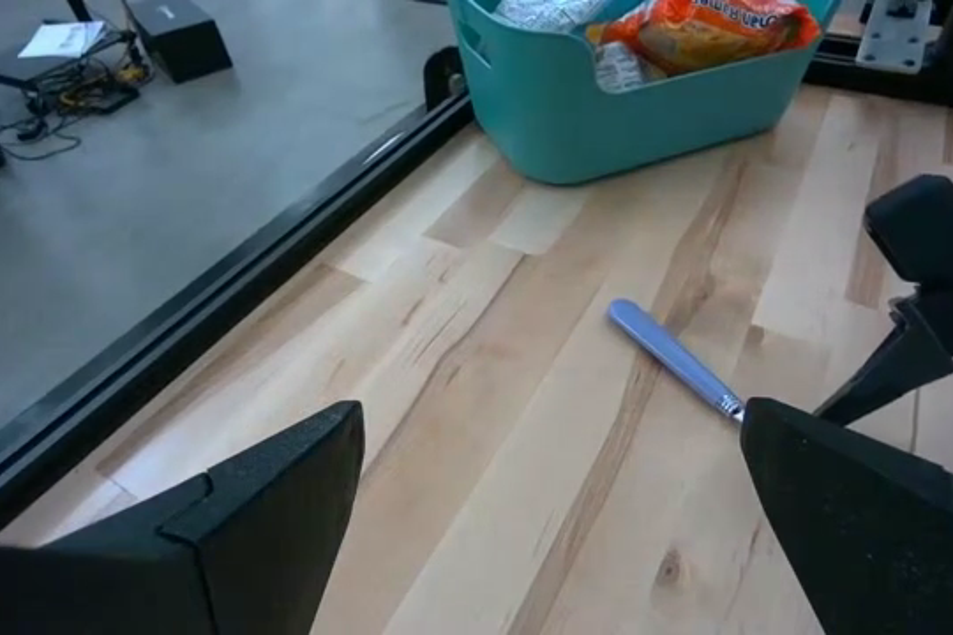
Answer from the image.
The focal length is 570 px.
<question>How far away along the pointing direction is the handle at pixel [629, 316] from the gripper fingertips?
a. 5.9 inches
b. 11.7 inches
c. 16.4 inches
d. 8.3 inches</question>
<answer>d</answer>
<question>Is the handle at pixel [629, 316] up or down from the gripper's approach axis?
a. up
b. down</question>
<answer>b</answer>
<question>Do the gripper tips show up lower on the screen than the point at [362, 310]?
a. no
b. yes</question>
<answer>b</answer>
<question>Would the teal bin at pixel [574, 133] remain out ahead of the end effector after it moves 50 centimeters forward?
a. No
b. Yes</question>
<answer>a</answer>
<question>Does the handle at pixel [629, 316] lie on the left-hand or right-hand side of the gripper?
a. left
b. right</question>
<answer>b</answer>
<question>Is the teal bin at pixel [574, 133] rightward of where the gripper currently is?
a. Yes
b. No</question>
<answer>a</answer>
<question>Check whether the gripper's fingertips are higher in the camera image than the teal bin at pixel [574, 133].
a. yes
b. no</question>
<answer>b</answer>
